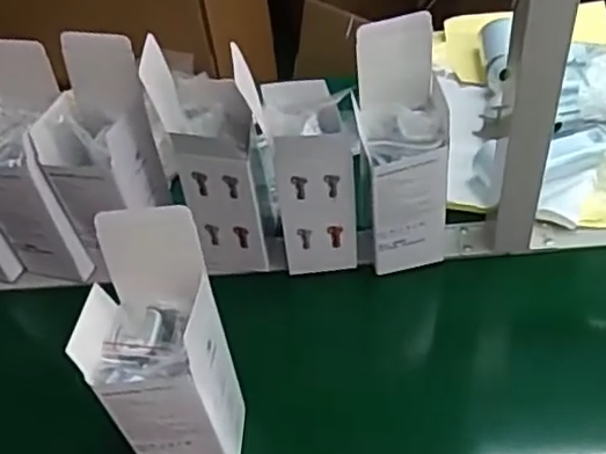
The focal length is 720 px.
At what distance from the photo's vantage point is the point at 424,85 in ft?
2.140

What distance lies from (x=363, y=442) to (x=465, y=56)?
0.489 meters

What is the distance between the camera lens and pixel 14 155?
26.15 inches

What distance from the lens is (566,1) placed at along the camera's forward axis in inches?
21.15

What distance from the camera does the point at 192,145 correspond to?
0.632m

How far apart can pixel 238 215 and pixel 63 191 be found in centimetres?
16.6

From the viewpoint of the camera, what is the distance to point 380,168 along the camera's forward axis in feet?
2.079

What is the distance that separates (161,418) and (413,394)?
37.1 cm

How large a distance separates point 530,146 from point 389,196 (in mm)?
130

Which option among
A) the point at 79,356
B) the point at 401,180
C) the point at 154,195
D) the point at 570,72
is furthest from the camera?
the point at 570,72

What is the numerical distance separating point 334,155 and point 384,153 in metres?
0.045

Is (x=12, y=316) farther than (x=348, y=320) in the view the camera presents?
Yes

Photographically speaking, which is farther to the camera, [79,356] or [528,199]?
[528,199]

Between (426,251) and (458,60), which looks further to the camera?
(458,60)

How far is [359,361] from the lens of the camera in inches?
32.24

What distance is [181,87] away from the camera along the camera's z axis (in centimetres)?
67.1

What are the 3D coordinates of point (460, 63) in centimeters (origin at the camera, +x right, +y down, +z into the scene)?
(19.9, -20.7, 91.2)

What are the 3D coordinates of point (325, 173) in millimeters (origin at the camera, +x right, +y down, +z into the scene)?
(20, -48, 645)

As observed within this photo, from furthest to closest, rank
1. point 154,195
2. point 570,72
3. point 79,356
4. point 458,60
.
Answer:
point 458,60
point 570,72
point 154,195
point 79,356

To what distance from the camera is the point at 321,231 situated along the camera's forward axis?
0.701 m

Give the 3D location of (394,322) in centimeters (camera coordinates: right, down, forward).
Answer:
(10.3, 10.8, 81.8)

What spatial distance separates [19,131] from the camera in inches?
25.99

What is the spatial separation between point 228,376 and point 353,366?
0.885 ft
